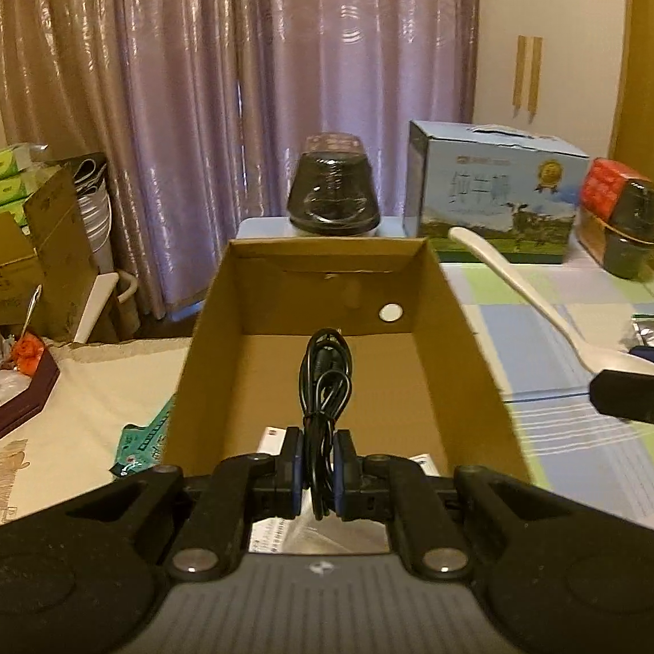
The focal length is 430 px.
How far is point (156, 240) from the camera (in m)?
1.595
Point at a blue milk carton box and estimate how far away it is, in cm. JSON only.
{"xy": [495, 191], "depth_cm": 56.8}
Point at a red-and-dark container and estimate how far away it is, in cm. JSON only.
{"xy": [626, 211], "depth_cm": 55.6}
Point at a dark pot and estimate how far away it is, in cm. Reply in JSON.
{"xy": [333, 188], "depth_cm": 52.3}
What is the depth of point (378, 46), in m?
1.187
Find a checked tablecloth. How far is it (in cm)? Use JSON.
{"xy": [586, 428], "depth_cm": 39.1}
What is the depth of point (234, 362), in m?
0.454
